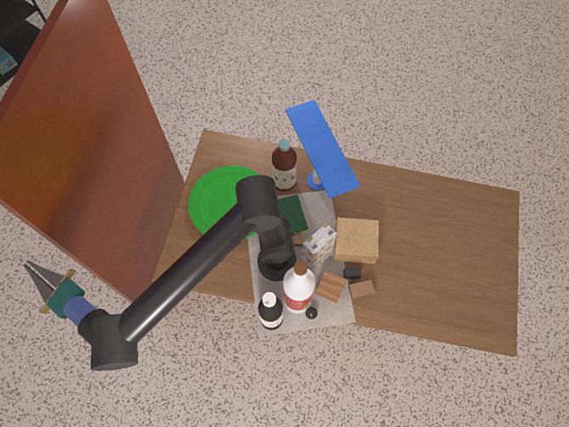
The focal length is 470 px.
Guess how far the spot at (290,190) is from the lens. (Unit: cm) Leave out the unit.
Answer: 143
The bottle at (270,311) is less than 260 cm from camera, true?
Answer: yes
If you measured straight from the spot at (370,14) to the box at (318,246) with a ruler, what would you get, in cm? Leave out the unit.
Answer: 189
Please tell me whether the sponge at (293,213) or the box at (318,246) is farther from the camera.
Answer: sponge
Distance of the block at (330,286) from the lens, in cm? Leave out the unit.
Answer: 126
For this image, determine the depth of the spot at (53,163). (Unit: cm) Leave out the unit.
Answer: 103
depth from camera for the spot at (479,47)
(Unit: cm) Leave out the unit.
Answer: 250
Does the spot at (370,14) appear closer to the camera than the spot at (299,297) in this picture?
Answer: no
